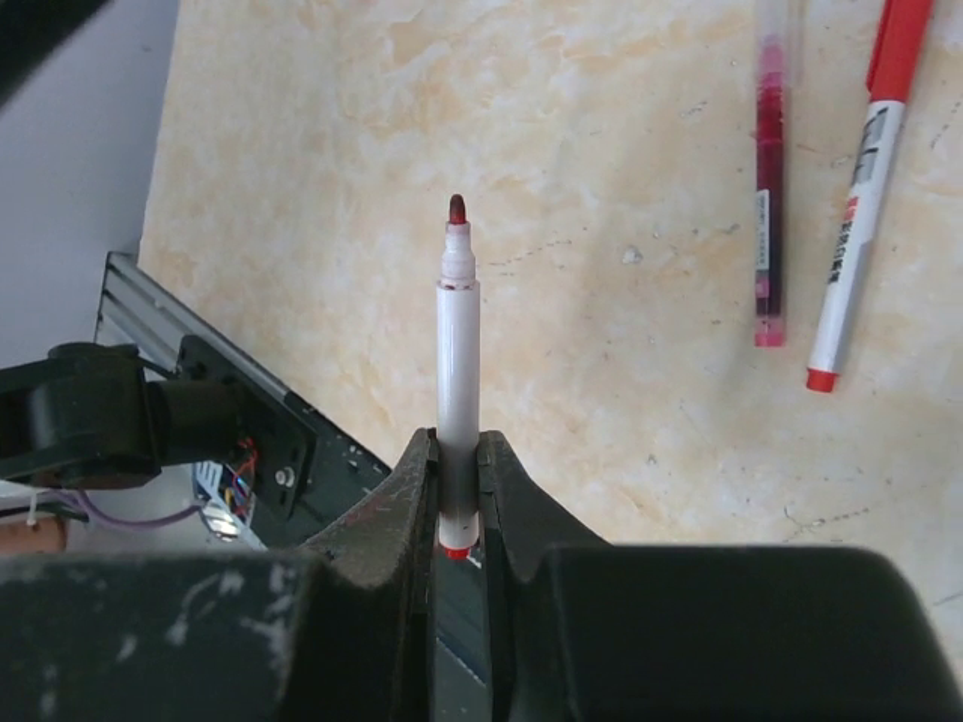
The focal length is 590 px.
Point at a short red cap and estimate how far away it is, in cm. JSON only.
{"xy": [820, 382], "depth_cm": 20.8}
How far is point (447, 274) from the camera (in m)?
0.116
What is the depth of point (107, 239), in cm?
62.4
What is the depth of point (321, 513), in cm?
39.8
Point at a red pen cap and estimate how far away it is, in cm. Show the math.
Location: (897, 59)
Endpoints: (877, 43), (917, 54)
Size in pixels = sqrt((917 - 877)^2 + (54 - 43)^2) = 41 px
Real size: about 1.3 cm
Distance from the camera = focal length * real size / size in pixels = 590 * 1.3 / 41 = 18.7 cm
